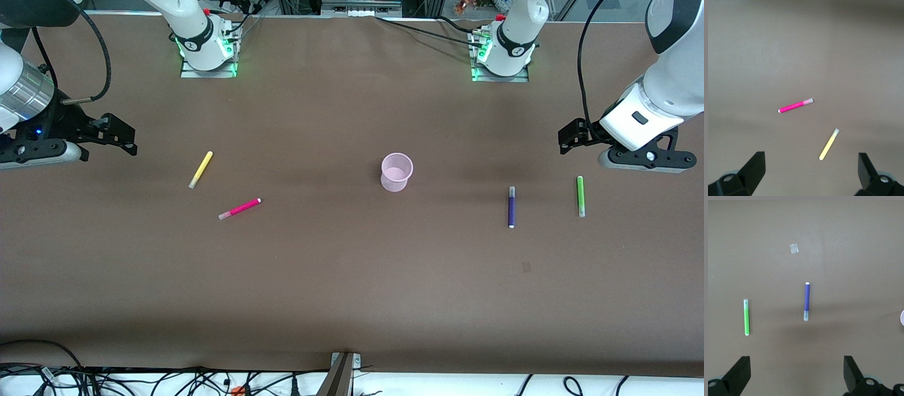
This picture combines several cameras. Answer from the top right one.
Tell me the sideways distance I'd have to cover to line up with the yellow pen near (829, 144). (in cm) Format: JSON Use signs: + is left.
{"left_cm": -3.4}
How far past the fingertips, in the pointing direction, is the magenta pen near (795, 106) in cm? Format: JSON
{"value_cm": 41.6}
I need to center on the magenta pen near (795, 106). Shift left or right? Format: JSON
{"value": "left"}
How far does the TCP still need to travel forward to reach the level of the yellow pen near (829, 144) in cm? Format: JSON
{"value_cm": 40.6}
